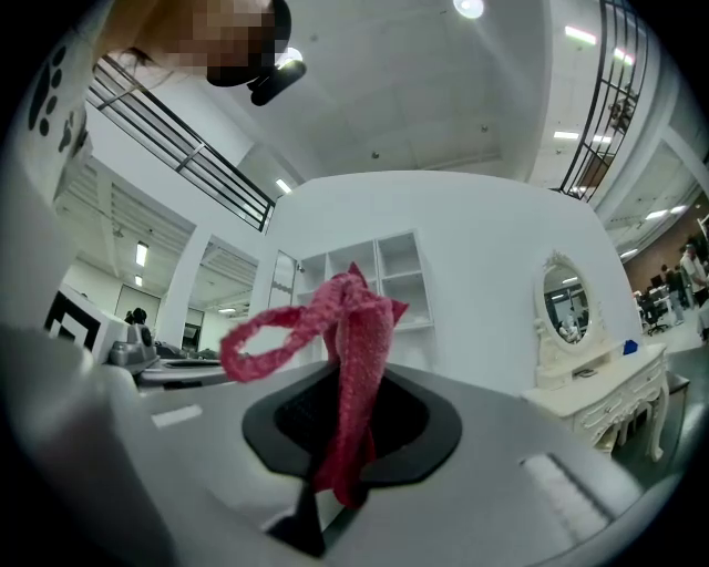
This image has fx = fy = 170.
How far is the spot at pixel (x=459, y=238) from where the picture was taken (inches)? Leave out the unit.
45.8
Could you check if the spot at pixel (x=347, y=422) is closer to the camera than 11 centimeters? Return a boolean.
True
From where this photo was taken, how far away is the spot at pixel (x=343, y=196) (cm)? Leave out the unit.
191.7
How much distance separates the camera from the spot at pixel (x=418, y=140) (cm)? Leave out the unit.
345.3
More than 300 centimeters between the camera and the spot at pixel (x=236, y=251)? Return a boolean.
False
